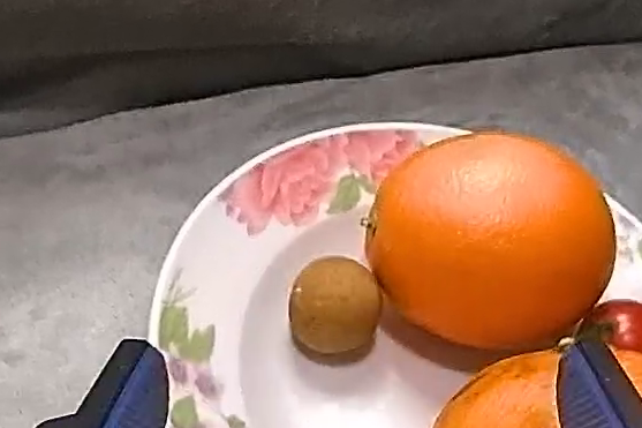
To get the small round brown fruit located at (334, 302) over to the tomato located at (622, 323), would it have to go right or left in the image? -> right
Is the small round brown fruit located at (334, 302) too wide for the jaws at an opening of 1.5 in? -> no
